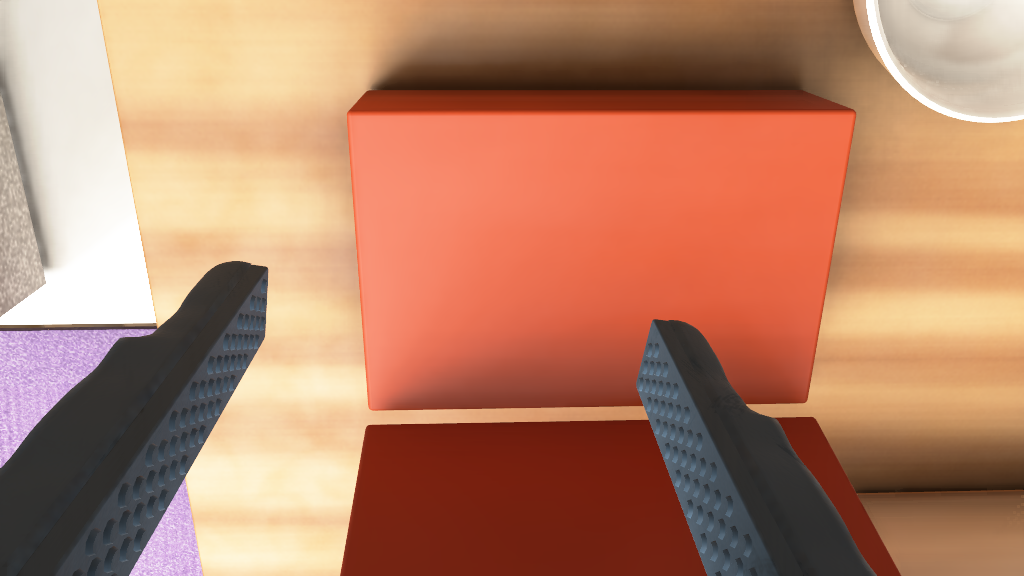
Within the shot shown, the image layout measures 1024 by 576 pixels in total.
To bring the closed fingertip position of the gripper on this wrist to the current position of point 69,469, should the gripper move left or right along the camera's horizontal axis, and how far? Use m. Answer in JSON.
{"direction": "left", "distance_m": 0.041}

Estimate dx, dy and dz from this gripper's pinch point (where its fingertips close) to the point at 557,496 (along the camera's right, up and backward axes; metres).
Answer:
(0.027, -0.065, -0.108)

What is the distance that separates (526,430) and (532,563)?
62 mm

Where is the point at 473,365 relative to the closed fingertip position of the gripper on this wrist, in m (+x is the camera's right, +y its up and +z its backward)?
(-0.004, -0.022, -0.140)

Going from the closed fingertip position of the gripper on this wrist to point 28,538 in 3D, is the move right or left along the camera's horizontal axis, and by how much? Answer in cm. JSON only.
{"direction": "left", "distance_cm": 3.9}

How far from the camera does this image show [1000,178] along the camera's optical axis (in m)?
0.34

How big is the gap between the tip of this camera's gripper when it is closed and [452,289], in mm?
128

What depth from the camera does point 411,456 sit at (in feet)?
0.95

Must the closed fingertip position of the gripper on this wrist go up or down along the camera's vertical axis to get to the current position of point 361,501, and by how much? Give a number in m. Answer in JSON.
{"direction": "down", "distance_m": 0.066}

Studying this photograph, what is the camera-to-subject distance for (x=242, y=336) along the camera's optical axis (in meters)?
0.14

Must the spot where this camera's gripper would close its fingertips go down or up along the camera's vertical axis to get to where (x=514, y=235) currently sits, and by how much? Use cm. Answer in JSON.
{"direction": "up", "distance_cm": 2.8}

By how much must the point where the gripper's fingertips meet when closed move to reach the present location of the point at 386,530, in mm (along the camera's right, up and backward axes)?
(-31, -73, -94)

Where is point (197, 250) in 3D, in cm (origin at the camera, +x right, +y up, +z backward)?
(-13.6, 1.6, -33.7)

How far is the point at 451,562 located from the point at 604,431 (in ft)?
0.27

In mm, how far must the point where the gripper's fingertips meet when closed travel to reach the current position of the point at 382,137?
125

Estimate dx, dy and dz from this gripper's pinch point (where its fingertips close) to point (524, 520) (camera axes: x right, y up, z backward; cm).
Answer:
(1.5, -7.1, -9.8)

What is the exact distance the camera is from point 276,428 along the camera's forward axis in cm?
37.2

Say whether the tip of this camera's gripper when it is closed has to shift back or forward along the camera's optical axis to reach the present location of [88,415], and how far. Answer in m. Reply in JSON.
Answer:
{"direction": "back", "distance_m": 0.065}

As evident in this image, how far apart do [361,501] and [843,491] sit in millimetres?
171

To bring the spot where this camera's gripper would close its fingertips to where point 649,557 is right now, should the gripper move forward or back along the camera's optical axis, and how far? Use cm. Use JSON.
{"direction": "forward", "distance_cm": 8.6}
